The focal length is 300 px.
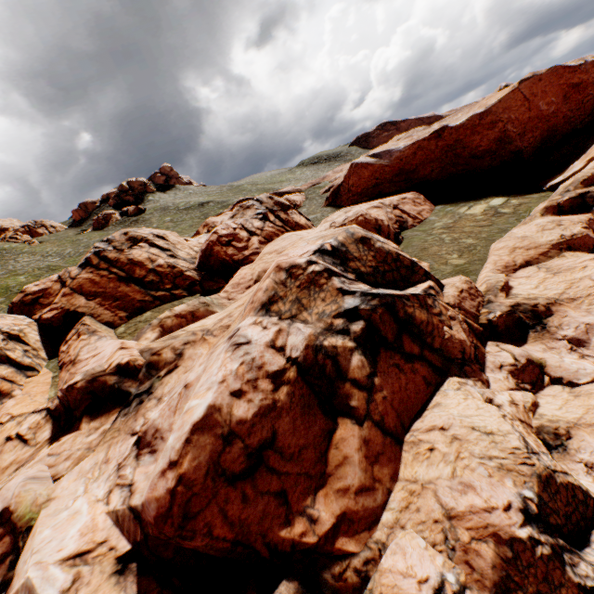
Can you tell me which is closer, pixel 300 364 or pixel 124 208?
pixel 300 364

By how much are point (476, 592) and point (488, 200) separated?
109ft

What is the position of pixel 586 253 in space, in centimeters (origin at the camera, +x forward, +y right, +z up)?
(1593, 1551, 231)

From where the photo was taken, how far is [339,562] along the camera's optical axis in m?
7.22

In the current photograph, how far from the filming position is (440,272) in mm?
20938

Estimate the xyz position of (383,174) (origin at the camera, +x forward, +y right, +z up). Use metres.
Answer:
(39.62, 11.58, 16.41)

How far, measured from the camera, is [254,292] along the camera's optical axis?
14.4m

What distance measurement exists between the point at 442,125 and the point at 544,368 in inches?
1346

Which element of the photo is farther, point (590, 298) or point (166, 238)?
point (166, 238)

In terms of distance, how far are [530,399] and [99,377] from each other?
1957 centimetres

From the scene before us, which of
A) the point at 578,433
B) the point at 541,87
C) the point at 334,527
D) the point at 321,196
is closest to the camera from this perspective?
the point at 334,527

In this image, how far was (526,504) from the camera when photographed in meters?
6.28

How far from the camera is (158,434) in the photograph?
11.9m

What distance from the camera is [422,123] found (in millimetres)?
75625

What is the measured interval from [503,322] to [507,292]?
245cm

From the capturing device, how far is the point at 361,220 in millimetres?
25812

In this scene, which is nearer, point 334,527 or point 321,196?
point 334,527

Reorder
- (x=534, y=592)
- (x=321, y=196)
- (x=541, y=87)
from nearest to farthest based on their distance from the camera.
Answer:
(x=534, y=592)
(x=541, y=87)
(x=321, y=196)

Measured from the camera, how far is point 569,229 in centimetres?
1725

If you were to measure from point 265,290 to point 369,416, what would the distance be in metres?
6.56

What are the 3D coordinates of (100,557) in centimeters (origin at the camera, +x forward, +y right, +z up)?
(849, -561, -744)

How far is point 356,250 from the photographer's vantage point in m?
14.0

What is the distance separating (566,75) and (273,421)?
4880 cm
